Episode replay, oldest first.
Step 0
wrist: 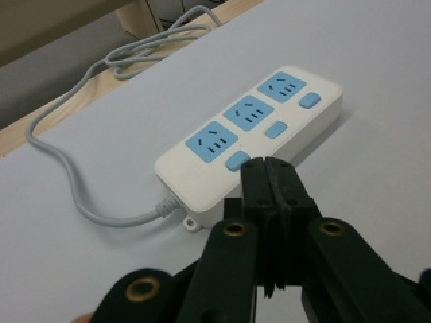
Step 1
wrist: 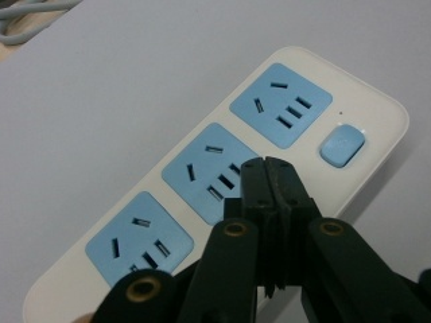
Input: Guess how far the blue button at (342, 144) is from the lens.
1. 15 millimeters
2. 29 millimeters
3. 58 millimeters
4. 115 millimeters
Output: 4. 115 millimeters
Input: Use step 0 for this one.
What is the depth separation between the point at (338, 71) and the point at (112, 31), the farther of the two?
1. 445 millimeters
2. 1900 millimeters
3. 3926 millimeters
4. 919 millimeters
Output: 2. 1900 millimeters
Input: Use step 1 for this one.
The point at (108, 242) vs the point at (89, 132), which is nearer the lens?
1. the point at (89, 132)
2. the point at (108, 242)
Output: 2. the point at (108, 242)
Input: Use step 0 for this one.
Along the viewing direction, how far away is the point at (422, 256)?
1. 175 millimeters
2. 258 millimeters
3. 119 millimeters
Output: 1. 175 millimeters
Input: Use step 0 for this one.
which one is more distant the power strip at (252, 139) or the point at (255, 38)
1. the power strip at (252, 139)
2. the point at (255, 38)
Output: 2. the point at (255, 38)
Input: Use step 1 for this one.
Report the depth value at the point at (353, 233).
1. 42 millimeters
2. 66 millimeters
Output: 2. 66 millimeters
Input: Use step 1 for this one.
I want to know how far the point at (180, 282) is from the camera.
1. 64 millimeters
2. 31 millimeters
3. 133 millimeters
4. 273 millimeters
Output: 1. 64 millimeters
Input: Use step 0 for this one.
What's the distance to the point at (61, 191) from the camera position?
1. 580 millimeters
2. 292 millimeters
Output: 2. 292 millimeters
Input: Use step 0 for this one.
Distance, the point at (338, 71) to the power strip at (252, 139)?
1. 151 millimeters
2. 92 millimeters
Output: 1. 151 millimeters
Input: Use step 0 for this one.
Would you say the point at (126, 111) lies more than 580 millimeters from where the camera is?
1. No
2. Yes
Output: 1. No
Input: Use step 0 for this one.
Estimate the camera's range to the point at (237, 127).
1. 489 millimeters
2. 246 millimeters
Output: 2. 246 millimeters
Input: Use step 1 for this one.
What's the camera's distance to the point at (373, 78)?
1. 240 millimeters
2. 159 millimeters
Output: 2. 159 millimeters
